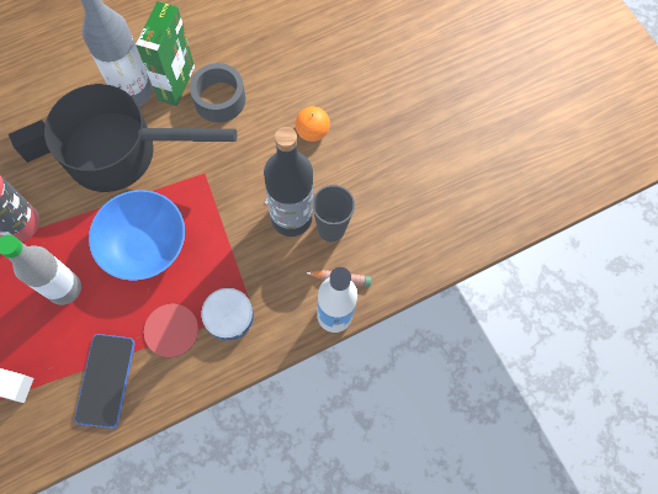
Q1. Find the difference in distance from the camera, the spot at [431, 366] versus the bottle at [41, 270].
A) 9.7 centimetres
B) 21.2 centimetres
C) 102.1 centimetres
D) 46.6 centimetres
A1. C

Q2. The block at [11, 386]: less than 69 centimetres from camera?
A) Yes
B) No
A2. B

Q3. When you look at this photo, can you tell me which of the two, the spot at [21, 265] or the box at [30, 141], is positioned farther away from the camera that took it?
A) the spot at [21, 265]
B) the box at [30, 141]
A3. B

